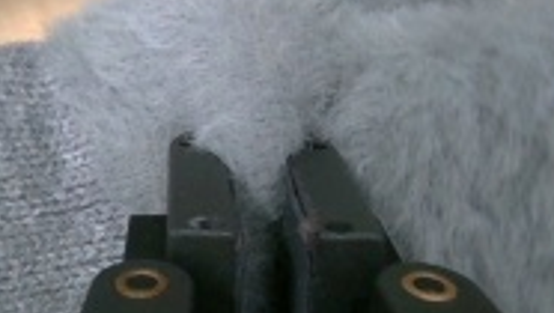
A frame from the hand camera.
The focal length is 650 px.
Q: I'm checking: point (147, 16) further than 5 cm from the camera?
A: Yep
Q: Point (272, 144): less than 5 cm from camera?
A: Nope
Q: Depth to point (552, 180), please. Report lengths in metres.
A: 0.098 m
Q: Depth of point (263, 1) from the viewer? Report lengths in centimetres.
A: 9.7 cm
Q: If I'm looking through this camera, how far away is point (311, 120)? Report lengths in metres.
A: 0.092 m
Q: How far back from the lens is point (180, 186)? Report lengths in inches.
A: 3.1 in
